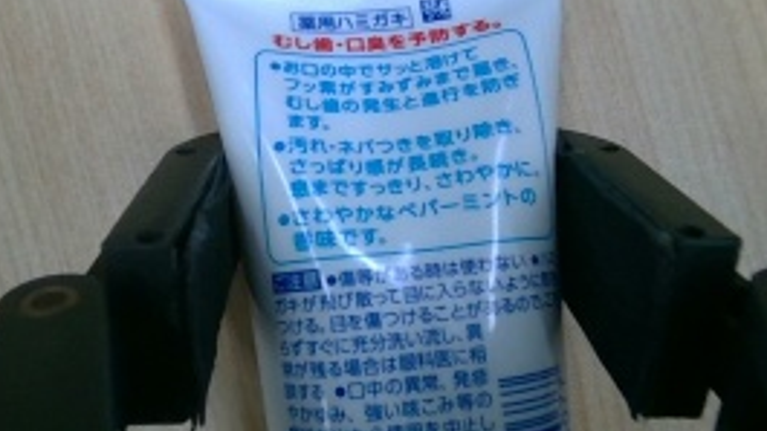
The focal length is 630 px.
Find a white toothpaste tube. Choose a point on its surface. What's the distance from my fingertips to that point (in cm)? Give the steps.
Where the fingertips would meet: pixel (390, 169), depth ≈ 11.2 cm
White toothpaste tube: pixel (395, 189), depth ≈ 7.8 cm
Forward = object depth - fingertip depth = 7.8 - 11.2 = -3.4 cm
Right of the fingertips ≈ -0.2 cm
Down from the fingertips ≈ 0.1 cm
Distance = sqrt(forward^2 + right^2 + down^2) = sqrt((-3.4)^2 + (-0.2)^2 + 0.1^2) = 3.4 cm
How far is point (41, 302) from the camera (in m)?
0.062
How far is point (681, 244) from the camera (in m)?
0.064
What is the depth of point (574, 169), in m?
0.081
